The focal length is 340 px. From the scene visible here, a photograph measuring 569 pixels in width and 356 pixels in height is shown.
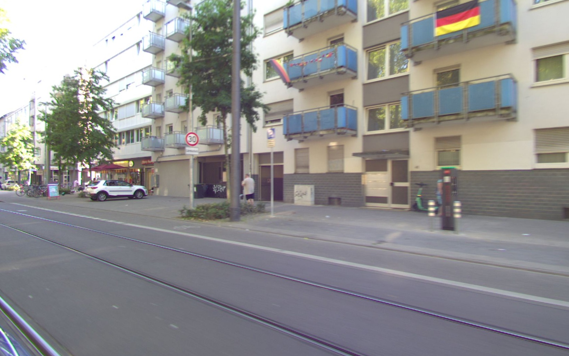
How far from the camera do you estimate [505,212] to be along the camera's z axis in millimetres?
12523

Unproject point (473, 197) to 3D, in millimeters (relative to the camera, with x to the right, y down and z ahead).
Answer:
(7203, 727, 13173)

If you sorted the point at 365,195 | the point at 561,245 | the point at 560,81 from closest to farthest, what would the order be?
the point at 561,245 → the point at 560,81 → the point at 365,195

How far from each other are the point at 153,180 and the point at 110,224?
18.2 meters

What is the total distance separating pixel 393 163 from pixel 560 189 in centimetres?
603

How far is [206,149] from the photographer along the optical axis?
24660 mm

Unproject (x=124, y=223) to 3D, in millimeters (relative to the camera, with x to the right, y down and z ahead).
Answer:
(-5829, 1616, 12610)

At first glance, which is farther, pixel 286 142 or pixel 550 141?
pixel 286 142

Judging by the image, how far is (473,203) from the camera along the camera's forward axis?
1314 centimetres

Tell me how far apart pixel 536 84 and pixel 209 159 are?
21006 millimetres

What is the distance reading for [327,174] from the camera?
17.8 metres

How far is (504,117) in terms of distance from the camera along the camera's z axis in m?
12.4

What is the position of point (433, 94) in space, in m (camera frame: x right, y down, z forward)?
(5.61, -3.05, 12.94)

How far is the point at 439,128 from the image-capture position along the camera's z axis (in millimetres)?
14093

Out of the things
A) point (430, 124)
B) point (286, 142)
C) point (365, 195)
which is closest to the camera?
point (430, 124)

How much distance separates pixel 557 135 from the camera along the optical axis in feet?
38.1

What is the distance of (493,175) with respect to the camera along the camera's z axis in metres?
12.8

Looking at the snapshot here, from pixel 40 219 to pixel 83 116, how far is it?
17335mm

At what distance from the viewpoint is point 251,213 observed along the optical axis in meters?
15.1

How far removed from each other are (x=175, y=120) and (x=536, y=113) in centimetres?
2357

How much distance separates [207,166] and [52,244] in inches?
740

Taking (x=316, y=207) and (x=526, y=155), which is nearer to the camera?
(x=526, y=155)
